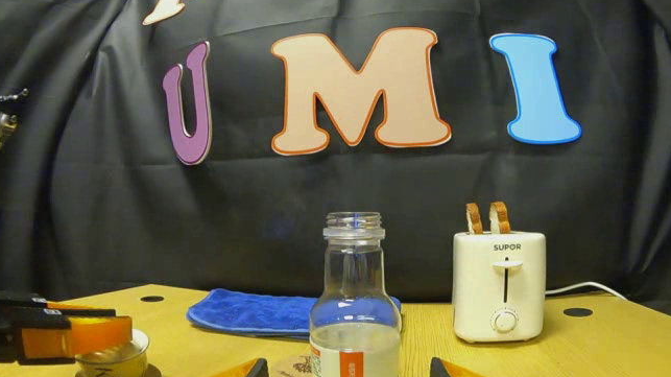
point (219, 180) camera depth: 73 cm
more distant: point (448, 313) or point (78, 254): point (78, 254)
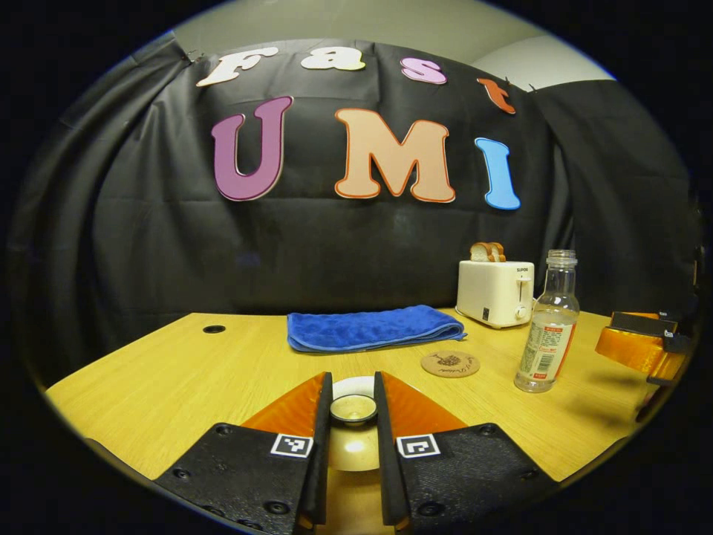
point (326, 202) camera depth: 55 cm
more distant: point (223, 379) or point (491, 187): point (491, 187)
